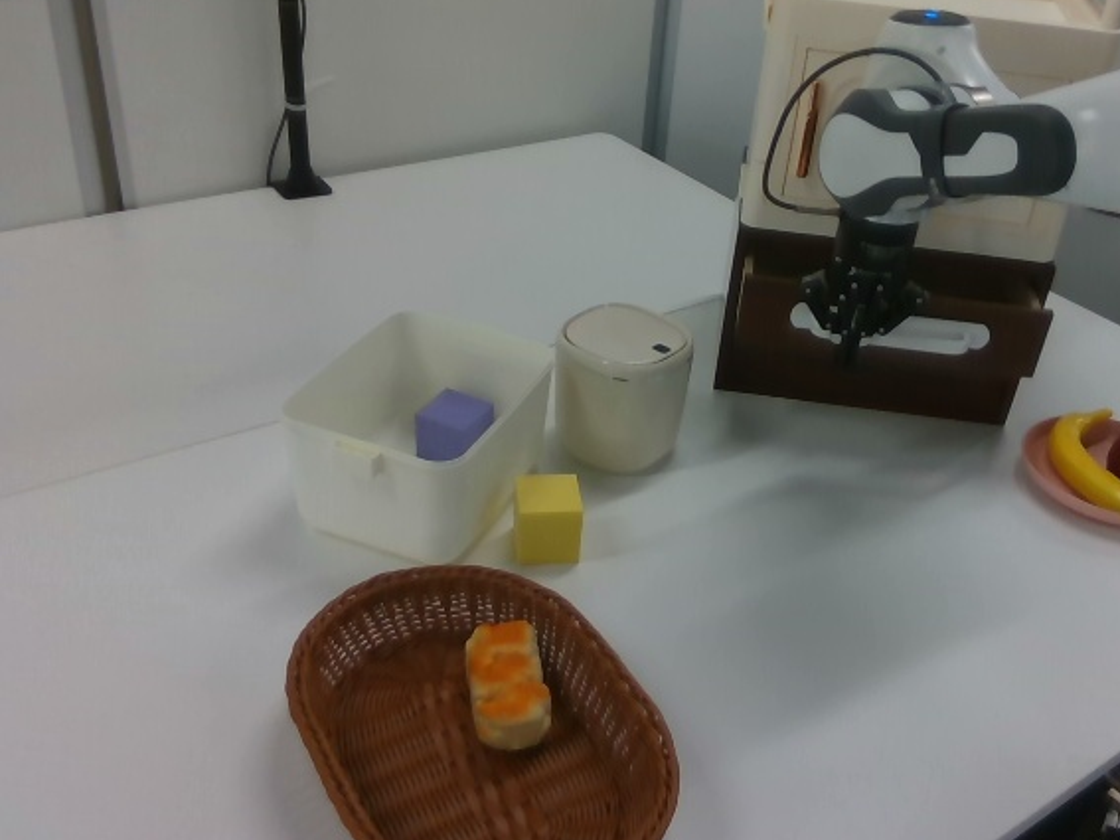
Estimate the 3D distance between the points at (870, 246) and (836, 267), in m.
0.052
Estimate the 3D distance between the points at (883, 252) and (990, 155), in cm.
29.1
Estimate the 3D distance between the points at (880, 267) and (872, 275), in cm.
3.6
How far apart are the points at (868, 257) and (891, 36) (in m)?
0.205
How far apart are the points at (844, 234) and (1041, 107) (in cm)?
34.4
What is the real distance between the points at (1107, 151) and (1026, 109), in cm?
6.3
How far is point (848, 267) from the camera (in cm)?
116.9
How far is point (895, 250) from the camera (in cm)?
112.8
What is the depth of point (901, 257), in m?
1.138
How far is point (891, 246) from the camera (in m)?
1.125
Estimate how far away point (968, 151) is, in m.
0.853
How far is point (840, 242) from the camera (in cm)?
115.0
